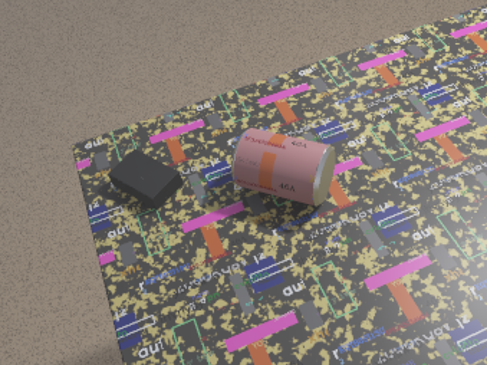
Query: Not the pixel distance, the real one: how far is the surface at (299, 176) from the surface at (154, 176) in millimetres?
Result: 193 mm
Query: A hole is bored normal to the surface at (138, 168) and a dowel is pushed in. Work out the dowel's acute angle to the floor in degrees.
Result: 90°
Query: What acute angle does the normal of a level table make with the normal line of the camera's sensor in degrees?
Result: 40°
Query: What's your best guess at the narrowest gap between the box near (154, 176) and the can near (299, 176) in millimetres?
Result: 75 mm
